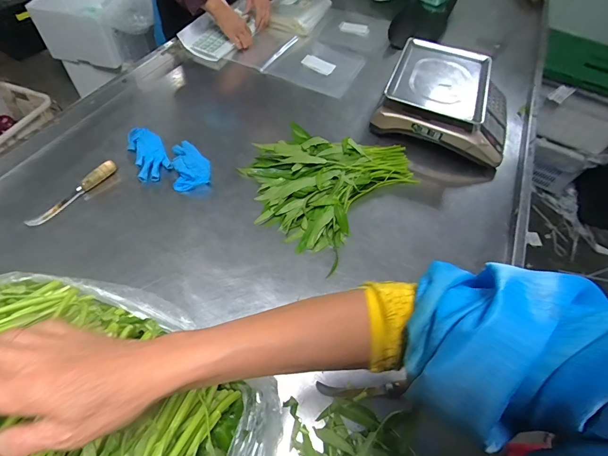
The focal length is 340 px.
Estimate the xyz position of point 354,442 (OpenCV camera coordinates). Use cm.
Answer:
(7.6, 32.3, 51.8)

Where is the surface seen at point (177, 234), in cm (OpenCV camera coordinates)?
(-26.2, 1.3, 71.4)

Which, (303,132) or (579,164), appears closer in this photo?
(303,132)

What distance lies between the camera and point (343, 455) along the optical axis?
0.504 meters

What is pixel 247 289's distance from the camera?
652 mm

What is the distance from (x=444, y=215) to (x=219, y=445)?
66.2 cm

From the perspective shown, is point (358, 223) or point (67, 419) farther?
point (358, 223)

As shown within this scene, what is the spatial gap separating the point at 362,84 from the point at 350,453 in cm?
95.0

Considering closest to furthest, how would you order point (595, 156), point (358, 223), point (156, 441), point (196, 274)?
point (156, 441) < point (196, 274) < point (358, 223) < point (595, 156)

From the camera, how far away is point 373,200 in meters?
0.792

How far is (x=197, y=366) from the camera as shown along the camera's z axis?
25.9 centimetres

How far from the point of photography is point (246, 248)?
0.700m

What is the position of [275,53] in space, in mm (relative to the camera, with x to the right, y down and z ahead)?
(-94, -573, 1130)

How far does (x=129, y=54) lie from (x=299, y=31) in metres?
1.152

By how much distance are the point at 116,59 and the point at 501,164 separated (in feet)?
6.390

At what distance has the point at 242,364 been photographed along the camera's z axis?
0.876 feet

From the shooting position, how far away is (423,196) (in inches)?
33.10

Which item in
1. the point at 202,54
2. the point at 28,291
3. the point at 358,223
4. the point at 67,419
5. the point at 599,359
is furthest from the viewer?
the point at 202,54

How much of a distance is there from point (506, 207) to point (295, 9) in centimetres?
93.5

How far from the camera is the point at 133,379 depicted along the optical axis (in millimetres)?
244

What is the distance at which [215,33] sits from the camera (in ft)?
3.573

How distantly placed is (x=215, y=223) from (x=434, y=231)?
1.587 feet

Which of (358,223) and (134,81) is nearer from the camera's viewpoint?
(358,223)
